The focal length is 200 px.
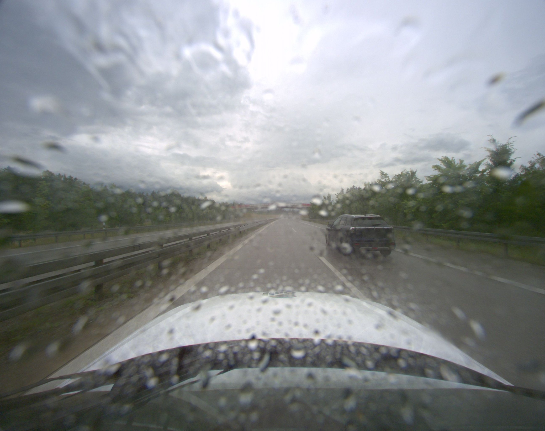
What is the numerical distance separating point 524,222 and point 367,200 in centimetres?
1726

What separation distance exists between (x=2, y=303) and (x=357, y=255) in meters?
6.97

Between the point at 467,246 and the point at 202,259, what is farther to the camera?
the point at 467,246

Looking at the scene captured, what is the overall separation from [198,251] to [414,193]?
18.4 metres

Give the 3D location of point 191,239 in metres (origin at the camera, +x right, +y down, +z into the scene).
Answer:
(-3.26, 0.96, 7.82)

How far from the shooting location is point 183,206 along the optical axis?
40172mm

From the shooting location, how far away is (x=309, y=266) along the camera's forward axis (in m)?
6.06

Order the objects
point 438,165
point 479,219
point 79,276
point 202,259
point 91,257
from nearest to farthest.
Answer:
1. point 79,276
2. point 91,257
3. point 202,259
4. point 479,219
5. point 438,165

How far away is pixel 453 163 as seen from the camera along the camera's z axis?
44.0 feet

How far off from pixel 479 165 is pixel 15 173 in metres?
95.5

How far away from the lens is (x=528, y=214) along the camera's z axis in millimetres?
8618

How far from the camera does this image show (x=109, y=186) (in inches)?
927

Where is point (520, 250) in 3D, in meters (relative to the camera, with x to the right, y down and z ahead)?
(10.70, 1.55, 8.93)

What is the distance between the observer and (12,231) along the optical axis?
13.8 m

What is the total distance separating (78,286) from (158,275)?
6.69 feet

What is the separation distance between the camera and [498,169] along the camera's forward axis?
35.8 feet

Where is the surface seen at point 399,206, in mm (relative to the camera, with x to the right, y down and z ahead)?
(11298, -745, 18700)

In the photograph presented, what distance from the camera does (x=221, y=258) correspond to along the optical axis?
738 cm

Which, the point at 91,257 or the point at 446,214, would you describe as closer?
the point at 91,257

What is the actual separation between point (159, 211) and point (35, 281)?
3324cm

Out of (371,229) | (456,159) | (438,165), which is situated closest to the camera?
(371,229)

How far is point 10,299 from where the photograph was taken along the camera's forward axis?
2366 millimetres

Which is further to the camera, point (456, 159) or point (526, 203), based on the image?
point (456, 159)
